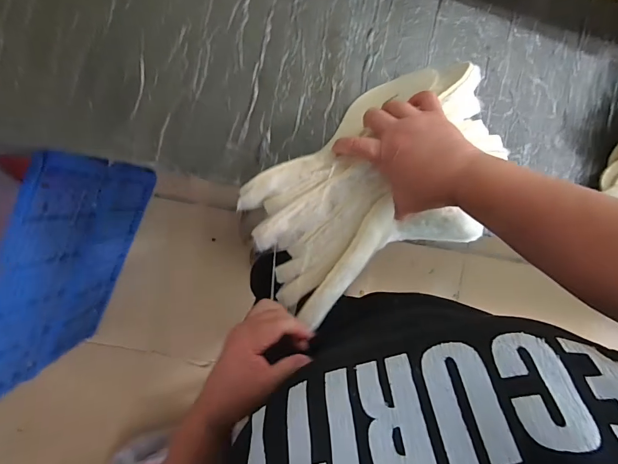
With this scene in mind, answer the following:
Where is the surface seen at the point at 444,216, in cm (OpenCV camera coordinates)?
(14.2, -1.7, 40.1)

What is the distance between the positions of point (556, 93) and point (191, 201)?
1.02m

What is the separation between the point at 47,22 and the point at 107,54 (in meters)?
0.07

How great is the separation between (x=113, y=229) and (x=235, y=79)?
76.2 cm

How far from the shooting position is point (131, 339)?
1.19 m

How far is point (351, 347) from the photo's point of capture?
276mm

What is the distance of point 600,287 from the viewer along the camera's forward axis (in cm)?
29.0

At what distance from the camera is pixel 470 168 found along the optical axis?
33.0cm

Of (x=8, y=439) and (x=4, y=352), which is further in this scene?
(x=8, y=439)

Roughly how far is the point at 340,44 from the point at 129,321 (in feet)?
3.48

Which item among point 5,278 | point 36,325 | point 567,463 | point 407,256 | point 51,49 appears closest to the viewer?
point 567,463

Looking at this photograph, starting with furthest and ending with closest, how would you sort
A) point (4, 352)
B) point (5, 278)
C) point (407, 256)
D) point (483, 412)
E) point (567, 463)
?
point (407, 256) → point (4, 352) → point (5, 278) → point (483, 412) → point (567, 463)

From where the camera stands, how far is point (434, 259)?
1.38 meters

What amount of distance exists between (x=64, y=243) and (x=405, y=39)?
795mm

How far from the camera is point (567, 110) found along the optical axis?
20.14 inches

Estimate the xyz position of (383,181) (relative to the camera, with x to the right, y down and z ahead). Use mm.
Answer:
(79, -54, 401)

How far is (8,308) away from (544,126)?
944 millimetres

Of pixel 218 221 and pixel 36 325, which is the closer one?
pixel 36 325

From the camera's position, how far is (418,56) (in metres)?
0.49

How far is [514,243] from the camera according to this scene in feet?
1.07

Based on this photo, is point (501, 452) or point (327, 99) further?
point (327, 99)

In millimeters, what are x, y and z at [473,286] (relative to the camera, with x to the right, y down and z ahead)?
(558, 182, 1302)

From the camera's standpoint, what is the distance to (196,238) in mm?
1239
